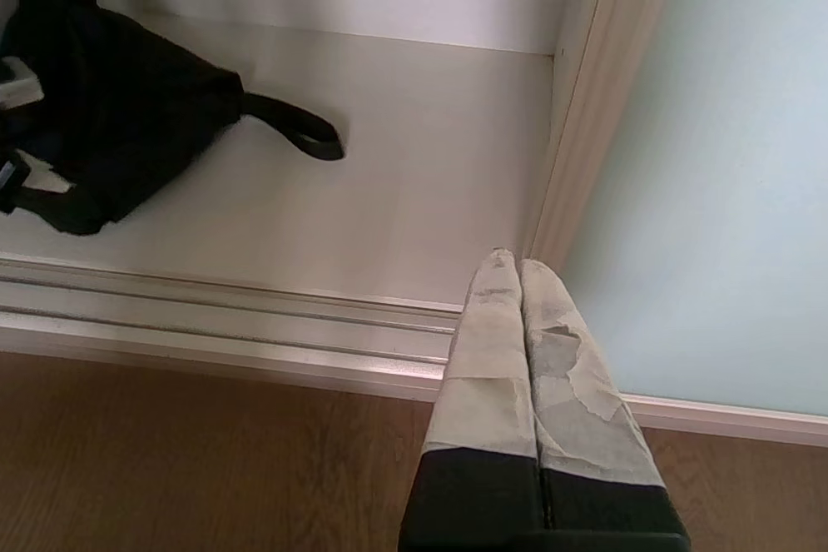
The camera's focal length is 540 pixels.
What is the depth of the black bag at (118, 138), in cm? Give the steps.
Real span ≈ 29.2 cm
Opposite edges: (71, 234), (168, 40)
Span in the image = sqrt((168 - 71)^2 + (234 - 40)^2) = 217 px
Depth = focal length * real span / span in the image = 540 * 29.2 / 217 = 72.7 cm
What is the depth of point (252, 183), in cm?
74.2
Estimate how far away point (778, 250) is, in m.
0.33
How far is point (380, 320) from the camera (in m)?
0.67
